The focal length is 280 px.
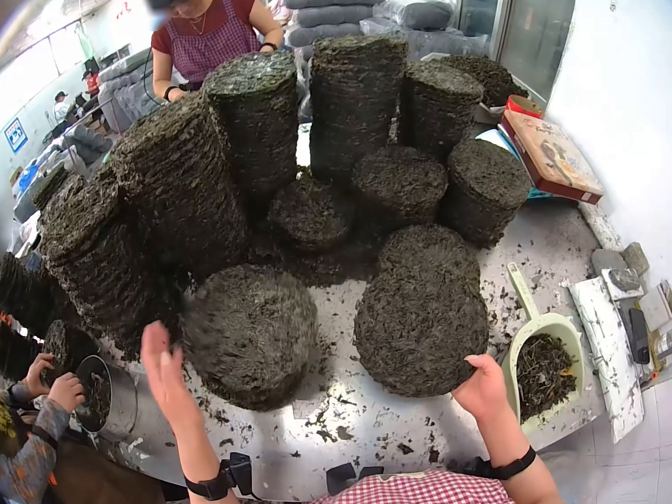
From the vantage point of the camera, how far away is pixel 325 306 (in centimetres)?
57.4

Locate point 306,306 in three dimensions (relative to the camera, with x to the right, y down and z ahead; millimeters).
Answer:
(-43, 79, 391)

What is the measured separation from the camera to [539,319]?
0.425 metres

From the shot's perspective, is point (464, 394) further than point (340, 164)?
No

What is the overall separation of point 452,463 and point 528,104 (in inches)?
52.55

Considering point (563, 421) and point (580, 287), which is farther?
point (580, 287)

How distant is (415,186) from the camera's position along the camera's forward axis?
20.98 inches

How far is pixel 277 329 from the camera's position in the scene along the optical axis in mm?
364

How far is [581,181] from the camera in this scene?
57.3 centimetres

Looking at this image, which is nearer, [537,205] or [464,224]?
[464,224]

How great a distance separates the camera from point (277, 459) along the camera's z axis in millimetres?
394

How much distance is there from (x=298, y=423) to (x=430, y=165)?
1.941 feet

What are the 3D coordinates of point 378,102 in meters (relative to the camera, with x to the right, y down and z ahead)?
(0.084, -0.322, 0.523)

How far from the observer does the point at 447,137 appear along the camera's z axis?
0.603 metres

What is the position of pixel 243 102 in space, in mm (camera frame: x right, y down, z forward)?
(-176, -280, 439)

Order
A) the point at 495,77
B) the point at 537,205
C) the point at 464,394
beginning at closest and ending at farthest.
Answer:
the point at 464,394
the point at 537,205
the point at 495,77

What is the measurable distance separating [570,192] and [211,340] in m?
0.957

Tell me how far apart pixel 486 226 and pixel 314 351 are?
473mm

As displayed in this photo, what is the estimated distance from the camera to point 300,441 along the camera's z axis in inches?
16.26

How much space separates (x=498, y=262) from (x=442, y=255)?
216 mm

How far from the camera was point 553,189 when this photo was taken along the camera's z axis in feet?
1.958

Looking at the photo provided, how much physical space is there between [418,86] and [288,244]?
18.39 inches

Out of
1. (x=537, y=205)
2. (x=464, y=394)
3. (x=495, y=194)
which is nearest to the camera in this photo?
(x=464, y=394)
